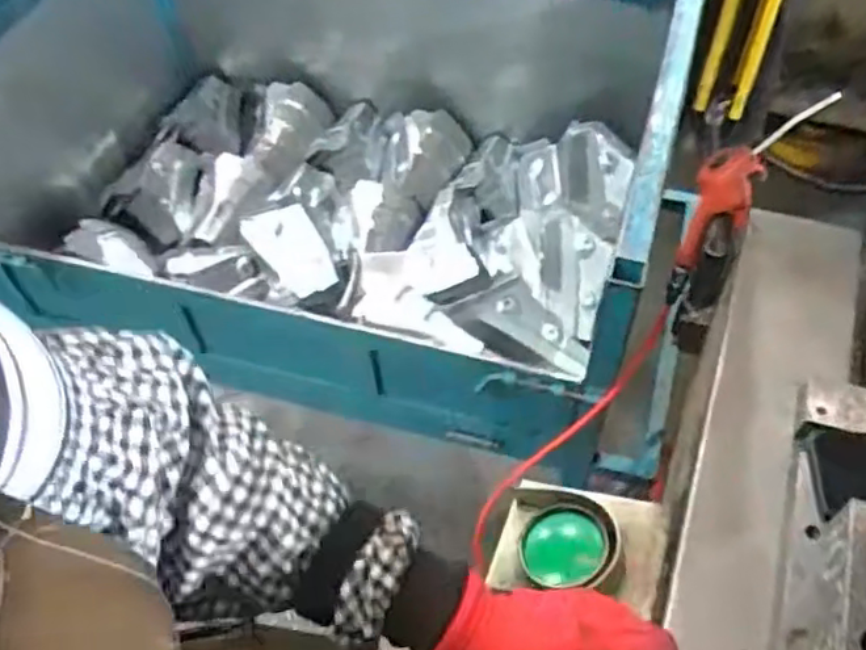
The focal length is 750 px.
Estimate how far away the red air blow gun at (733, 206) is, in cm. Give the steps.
Endpoints: (836, 91), (669, 308)
Real span ≈ 30.4 cm
Span in pixels = √((836 − 669)² + (308 − 91)²) = 274 px
Distance = focal length × real span / span in pixels = 750 × 30.4 / 274 = 83.2 cm
